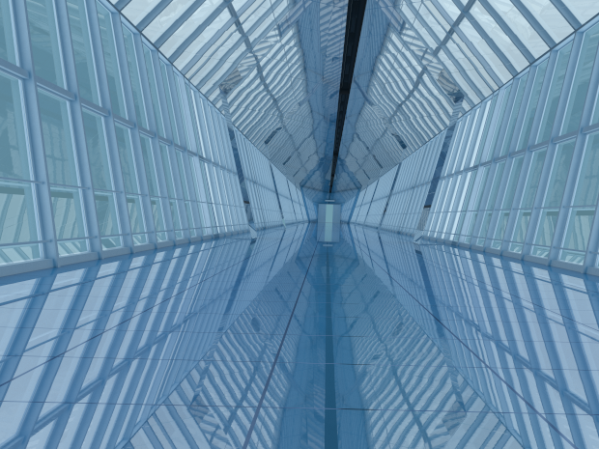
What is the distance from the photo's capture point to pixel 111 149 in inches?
576

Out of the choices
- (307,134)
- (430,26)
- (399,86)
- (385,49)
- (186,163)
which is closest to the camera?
(430,26)

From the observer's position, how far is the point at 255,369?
13.5 feet

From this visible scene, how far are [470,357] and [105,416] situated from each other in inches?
80.8

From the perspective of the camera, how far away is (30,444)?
111 inches

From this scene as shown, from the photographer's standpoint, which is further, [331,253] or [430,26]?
[331,253]

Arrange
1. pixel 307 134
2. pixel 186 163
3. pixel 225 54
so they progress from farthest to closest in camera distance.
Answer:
1. pixel 307 134
2. pixel 186 163
3. pixel 225 54

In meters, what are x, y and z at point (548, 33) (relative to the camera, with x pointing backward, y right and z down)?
(-16.13, 5.02, -3.63)

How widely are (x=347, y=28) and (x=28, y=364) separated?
34.3ft

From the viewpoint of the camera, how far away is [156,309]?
643 centimetres

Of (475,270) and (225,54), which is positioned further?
(225,54)

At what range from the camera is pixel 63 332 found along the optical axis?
516 cm

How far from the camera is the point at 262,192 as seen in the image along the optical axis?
44.2 m

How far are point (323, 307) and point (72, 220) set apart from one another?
2012 cm

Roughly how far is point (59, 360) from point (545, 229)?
2574 cm

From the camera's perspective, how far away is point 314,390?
12.1 feet

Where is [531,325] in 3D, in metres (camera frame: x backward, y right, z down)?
(-5.98, 1.57, 0.66)

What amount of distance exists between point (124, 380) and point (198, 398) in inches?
17.9

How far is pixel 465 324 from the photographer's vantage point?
595 cm

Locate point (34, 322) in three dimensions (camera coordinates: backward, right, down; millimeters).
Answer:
(-5590, -1580, 519)

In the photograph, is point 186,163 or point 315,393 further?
point 186,163

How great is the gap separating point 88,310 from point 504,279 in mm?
5857

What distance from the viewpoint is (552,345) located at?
509cm
